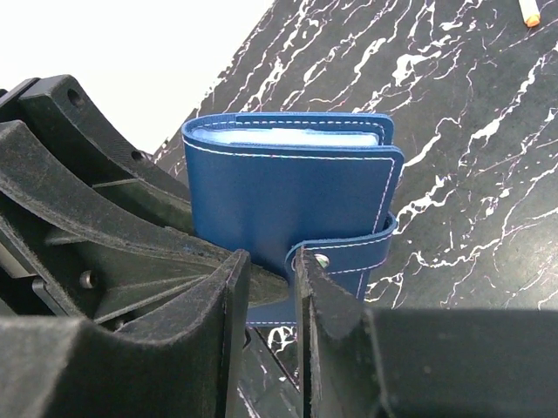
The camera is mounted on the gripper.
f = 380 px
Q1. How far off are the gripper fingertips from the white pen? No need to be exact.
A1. Around 16 in.

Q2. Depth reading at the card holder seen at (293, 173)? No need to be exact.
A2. Around 5 in.

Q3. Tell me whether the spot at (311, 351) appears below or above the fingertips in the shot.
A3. Below.

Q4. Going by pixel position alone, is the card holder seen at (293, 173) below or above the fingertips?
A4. Above.

